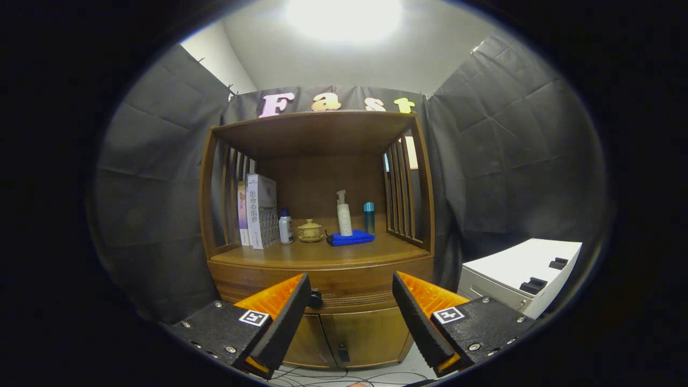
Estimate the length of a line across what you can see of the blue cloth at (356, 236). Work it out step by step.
Physical size ≈ 14.0 cm
Endpoints: (327, 240), (372, 234)
Size in pixels = sqrt((372 - 327)^2 + (240 - 234)^2) = 45 px
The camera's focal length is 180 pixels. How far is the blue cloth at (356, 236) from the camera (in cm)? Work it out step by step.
Distance = focal length * physical size / size in pixels = 180 * 14.0 / 45 = 56.0 cm
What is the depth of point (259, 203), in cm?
47.1
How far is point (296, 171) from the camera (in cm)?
68.9
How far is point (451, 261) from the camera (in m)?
1.063
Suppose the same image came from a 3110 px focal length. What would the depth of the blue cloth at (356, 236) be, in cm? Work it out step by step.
Distance = focal length * physical size / size in pixels = 3110 * 14.0 / 45 = 967.6 cm
